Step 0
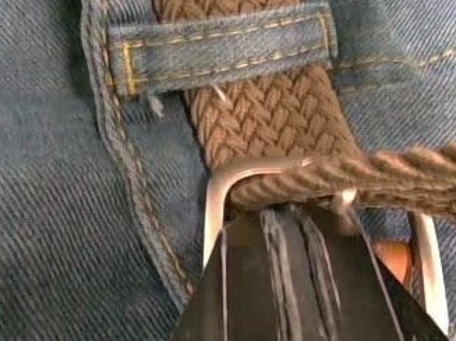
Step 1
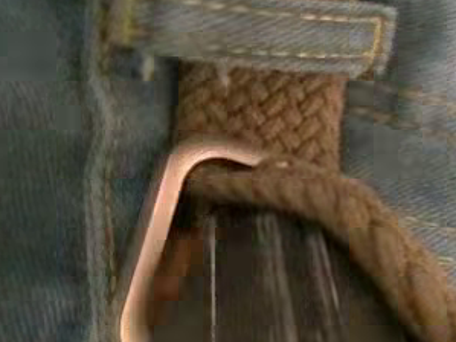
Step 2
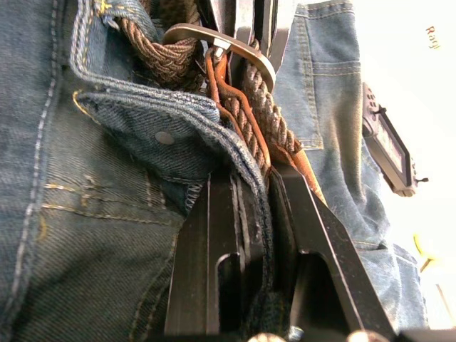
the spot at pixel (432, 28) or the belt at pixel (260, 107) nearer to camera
The belt at pixel (260, 107)
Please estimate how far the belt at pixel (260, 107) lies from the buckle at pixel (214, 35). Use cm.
2.7cm
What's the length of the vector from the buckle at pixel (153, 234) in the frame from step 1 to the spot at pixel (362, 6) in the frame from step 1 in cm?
5.0cm
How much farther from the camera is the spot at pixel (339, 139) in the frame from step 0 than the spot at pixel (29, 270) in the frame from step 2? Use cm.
4.1cm
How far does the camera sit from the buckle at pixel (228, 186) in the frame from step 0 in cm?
10.1cm
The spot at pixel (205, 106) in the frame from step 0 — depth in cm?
11.0cm
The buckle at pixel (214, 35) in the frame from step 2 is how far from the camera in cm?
8.8cm
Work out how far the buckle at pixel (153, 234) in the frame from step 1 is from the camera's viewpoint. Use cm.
8.8cm
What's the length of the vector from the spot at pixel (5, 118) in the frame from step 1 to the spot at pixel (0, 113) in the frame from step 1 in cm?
0.1cm
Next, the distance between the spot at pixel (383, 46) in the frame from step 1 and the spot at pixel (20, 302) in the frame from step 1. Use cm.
7.2cm
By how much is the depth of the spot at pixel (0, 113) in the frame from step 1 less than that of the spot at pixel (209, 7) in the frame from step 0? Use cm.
2.1cm
